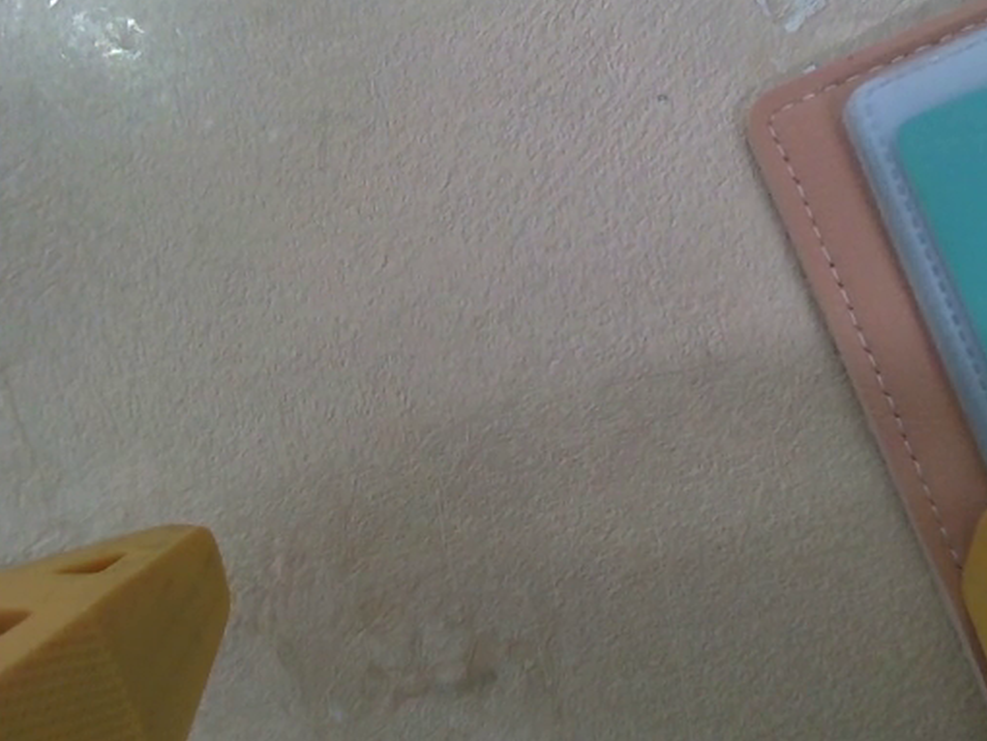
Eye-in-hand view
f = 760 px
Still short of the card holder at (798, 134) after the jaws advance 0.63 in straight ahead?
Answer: yes
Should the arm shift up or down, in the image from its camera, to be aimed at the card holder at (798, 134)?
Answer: up
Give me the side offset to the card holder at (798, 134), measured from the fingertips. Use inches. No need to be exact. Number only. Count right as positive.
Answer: 1
